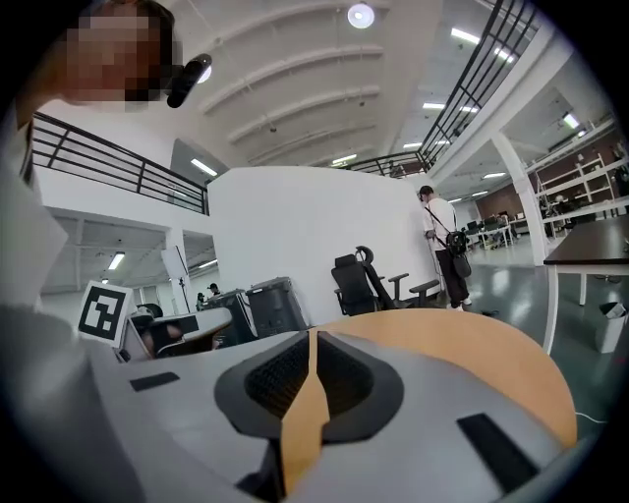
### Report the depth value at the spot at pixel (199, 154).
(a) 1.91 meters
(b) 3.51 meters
b

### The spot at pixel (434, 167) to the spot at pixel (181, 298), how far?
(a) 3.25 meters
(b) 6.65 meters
b

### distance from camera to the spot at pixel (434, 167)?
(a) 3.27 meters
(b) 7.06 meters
a

